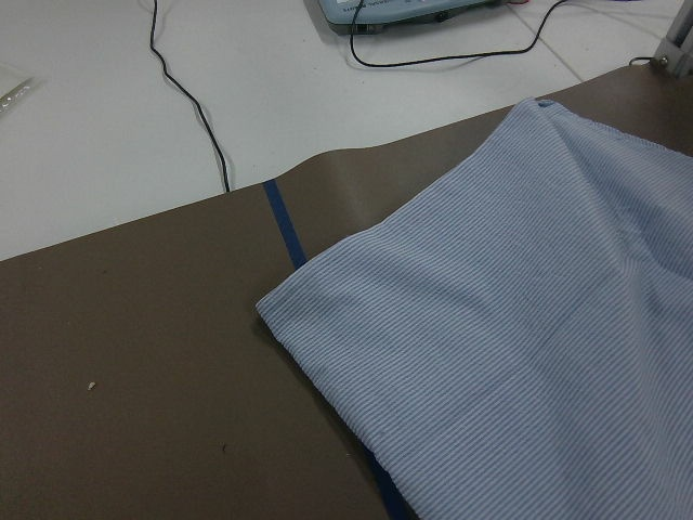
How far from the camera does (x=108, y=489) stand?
28.6cm

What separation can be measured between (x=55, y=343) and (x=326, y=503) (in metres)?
0.207

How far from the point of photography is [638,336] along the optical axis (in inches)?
12.62

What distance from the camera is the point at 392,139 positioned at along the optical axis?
0.570 meters

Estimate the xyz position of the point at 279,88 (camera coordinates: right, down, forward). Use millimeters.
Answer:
(-83, -216, 622)

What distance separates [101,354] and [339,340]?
15.7cm

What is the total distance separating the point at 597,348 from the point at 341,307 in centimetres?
16.4

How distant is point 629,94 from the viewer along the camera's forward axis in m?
0.439

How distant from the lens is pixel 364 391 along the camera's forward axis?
309mm

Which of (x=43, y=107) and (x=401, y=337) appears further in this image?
(x=43, y=107)

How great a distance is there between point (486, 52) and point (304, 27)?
246 mm

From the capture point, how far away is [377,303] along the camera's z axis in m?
0.329

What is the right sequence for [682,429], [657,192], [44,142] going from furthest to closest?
[44,142] → [657,192] → [682,429]

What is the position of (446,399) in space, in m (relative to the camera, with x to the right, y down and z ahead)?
(0.060, 0.083, 0.305)

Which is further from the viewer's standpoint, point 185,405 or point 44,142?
point 44,142

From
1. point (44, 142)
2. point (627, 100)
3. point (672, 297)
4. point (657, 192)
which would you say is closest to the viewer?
point (672, 297)

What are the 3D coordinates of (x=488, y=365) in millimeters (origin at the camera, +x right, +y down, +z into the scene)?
(89, 64, 316)

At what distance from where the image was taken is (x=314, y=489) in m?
0.281

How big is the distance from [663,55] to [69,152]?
0.616 metres

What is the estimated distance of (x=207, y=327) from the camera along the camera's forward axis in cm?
33.8

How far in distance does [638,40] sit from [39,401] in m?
0.759

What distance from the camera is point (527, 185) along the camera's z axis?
37.1 cm

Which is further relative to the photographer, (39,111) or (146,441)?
(39,111)
